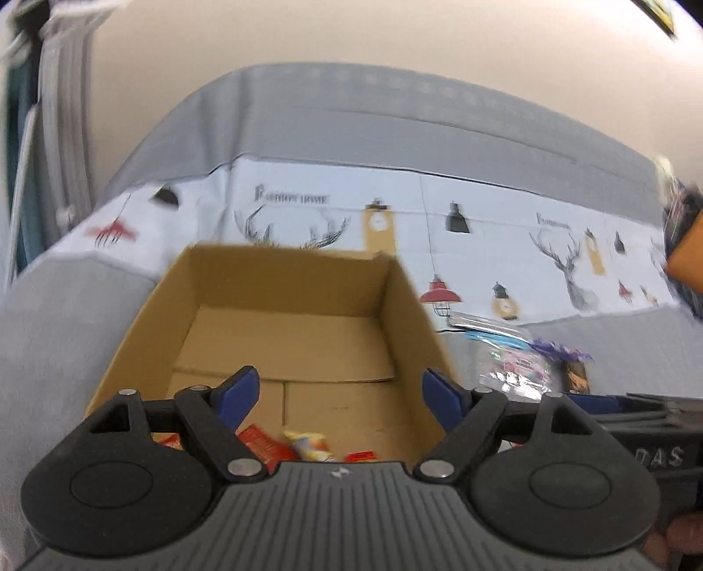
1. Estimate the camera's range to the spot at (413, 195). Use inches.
Roughly 23.3 in.
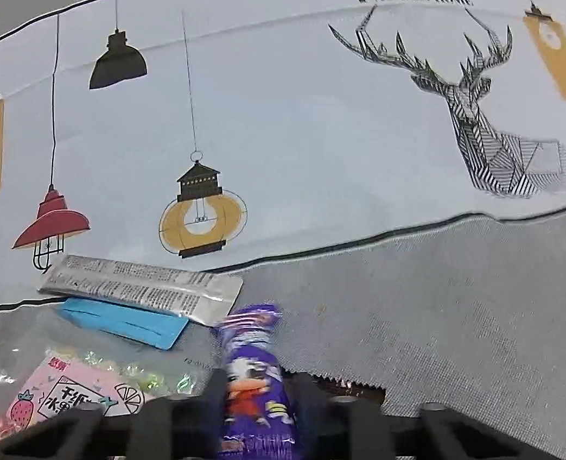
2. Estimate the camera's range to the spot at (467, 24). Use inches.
Roughly 13.1 in.
